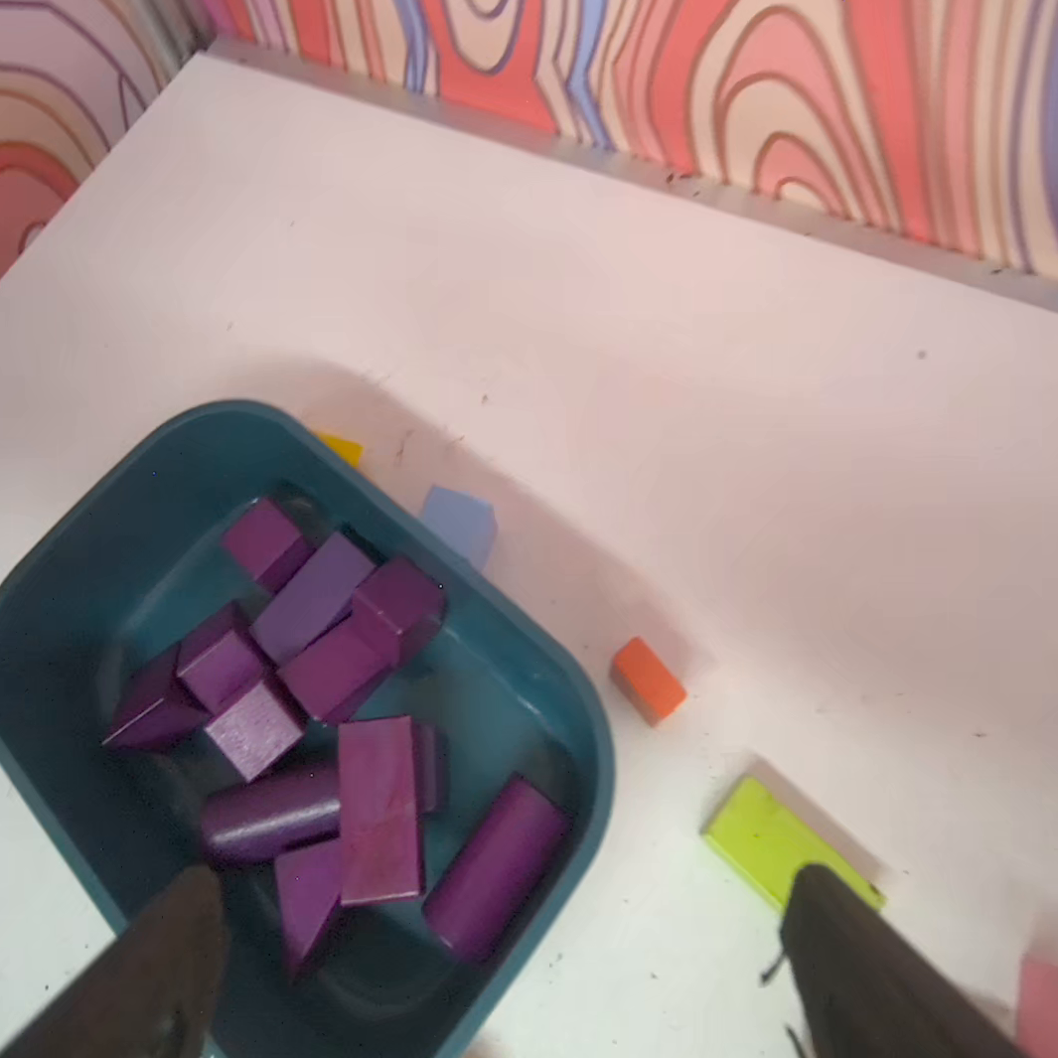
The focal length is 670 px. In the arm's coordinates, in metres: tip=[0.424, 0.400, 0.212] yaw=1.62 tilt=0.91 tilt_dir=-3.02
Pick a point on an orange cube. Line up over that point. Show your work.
Orange cube: pixel (643, 678)
Spot straight below the gripper: (545, 882)
Offset right in the image ≈ 0.040 m
Offset up in the image ≈ 0.069 m
Image right, in the arm's axes = (cos(yaw), sin(yaw)) = (cos(1.62), sin(1.62)) = (-0.049, 0.999)
Image up, in the arm's axes = (-sin(yaw), cos(yaw)) = (-0.999, -0.049)
Move = offset right × image right + offset up × image up = 0.040 × (-0.049, 0.999) + 0.069 × (-0.999, -0.049) = (-0.071, 0.037) m
Goal = tip + move = (0.424, 0.400) + (-0.071, 0.037) = (0.353, 0.437) m
Distance to move = √((-0.071)² + 0.037²) = 0.080 m
Lined up to begin with (within 0.02 m)? 0.080 ≥ 0.02, so no
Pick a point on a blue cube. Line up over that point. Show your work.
Blue cube: pixel (457, 516)
Spot straight below the gripper: (545, 882)
Offset right in the image ≈ -0.038 m
Offset up in the image ≈ 0.140 m
Image right, in the arm's axes = (cos(yaw), sin(yaw)) = (cos(1.62), sin(1.62)) = (-0.049, 0.999)
Image up, in the arm's axes = (-sin(yaw), cos(yaw)) = (-0.999, -0.049)
Move = offset right × image right + offset up × image up = -0.038 × (-0.049, 0.999) + 0.140 × (-0.999, -0.049) = (-0.138, -0.045) m
Goal = tip + move = (0.424, 0.400) + (-0.138, -0.045) = (0.286, 0.355) m
Distance to move = √((-0.138)² + (-0.045)²) = 0.145 m
Lined up to begin with (within 0.02 m)? 0.145 ≥ 0.02, so no
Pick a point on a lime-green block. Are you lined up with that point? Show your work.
Lime-green block: pixel (762, 838)
Spot straight below the gripper: (545, 882)
Offset right in the image ≈ 0.084 m
Offset up in the image ≈ 0.014 m
Image right, in the arm's axes = (cos(yaw), sin(yaw)) = (cos(1.62), sin(1.62)) = (-0.049, 0.999)
Image up, in the arm's axes = (-sin(yaw), cos(yaw)) = (-0.999, -0.049)
Move = offset right × image right + offset up × image up = 0.084 × (-0.049, 0.999) + 0.014 × (-0.999, -0.049) = (-0.018, 0.083) m
Goal = tip + move = (0.424, 0.400) + (-0.018, 0.083) = (0.406, 0.483) m
Distance to move = √((-0.018)² + 0.083²) = 0.085 m
Lined up (within 0.02 m)? 0.085 ≥ 0.02, so no
